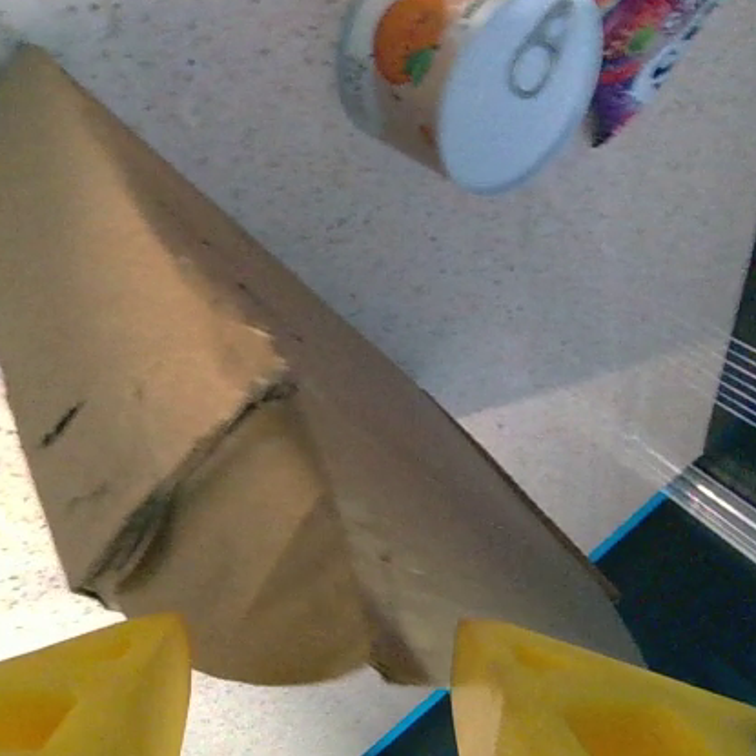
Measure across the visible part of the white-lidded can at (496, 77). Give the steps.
Physical size ≈ 9.6 cm
Opposite edges: (344, 27), (584, 107)
Size in the image = √((584 − 344)² + (107 − 27)²) = 253 px
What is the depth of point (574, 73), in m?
0.258
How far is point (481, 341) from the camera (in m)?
0.440
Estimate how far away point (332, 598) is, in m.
0.103
